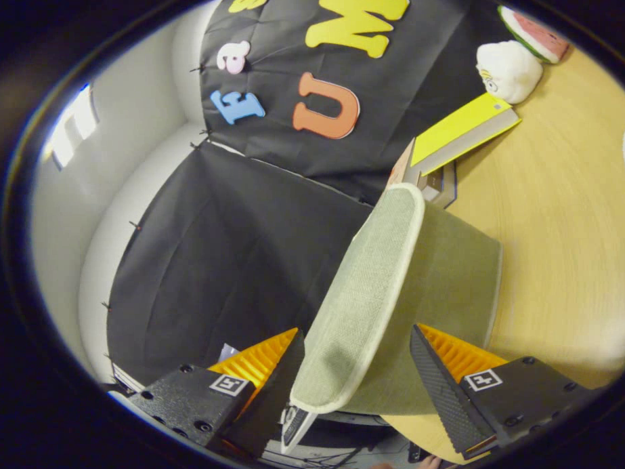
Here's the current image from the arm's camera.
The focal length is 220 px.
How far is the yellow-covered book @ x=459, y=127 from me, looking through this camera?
In this image, the depth of the yellow-covered book @ x=459, y=127 is roughly 326 mm.
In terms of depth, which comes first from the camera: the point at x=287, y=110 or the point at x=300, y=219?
Between the point at x=287, y=110 and the point at x=300, y=219, the one that comes first in depth is the point at x=287, y=110.
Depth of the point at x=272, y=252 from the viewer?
The point at x=272, y=252 has a depth from the camera of 1092 mm.
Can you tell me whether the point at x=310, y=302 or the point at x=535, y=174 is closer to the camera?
For the point at x=310, y=302 versus the point at x=535, y=174, closer to the camera is the point at x=535, y=174.
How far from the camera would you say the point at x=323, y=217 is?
The picture puts the point at x=323, y=217 at a depth of 1092 mm.
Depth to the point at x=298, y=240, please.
The point at x=298, y=240 sits 1089 mm from the camera.
